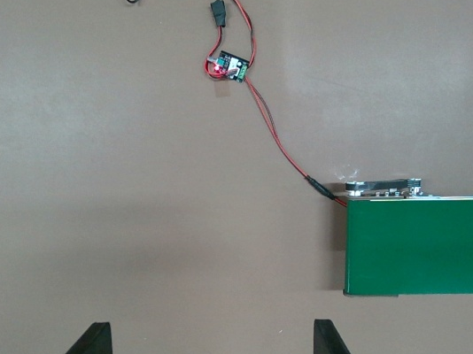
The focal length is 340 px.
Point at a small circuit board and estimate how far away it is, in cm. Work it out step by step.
Location: (232, 65)
Opposite edges: (216, 60), (246, 72)
Span in the image = sqrt((246 - 216)^2 + (72 - 60)^2) = 32 px
True span ≈ 5.0 cm
Depth = focal length * true span / span in the image = 340 * 5.0 / 32 = 53.1 cm
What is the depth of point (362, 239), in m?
0.519
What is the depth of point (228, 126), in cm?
56.6
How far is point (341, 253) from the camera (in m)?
0.592
